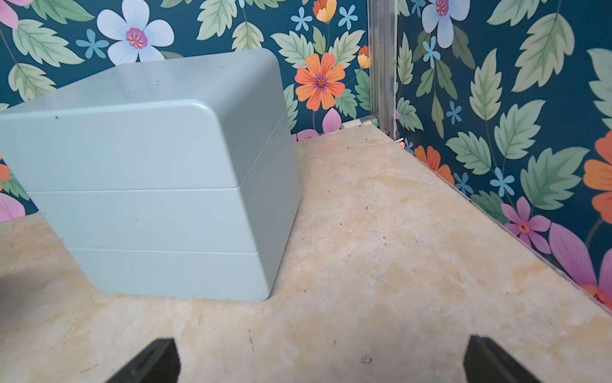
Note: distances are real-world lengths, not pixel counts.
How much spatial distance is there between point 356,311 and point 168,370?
0.571 feet

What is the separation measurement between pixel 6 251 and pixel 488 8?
59.2 cm

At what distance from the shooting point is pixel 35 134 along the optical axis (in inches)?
7.85

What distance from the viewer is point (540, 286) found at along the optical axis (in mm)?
236

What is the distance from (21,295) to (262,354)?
0.852 feet

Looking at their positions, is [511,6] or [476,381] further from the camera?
[511,6]

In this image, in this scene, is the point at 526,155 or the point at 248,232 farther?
the point at 526,155

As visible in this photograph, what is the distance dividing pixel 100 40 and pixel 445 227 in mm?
465

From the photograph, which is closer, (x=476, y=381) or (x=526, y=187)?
(x=476, y=381)

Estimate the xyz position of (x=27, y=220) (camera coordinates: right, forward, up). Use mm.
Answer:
(-379, 419, -36)

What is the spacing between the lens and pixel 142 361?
8.2 cm

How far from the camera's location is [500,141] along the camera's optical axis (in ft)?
1.06

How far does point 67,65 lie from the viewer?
393 millimetres

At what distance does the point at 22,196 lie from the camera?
1.475ft

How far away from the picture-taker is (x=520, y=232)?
1.080 ft

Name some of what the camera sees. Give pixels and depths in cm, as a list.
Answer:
- pale blue cube-shaped box (155,189): 21.0 cm

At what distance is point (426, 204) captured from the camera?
0.34m

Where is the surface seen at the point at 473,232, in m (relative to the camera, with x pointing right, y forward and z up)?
(0.162, 0.295, -0.036)
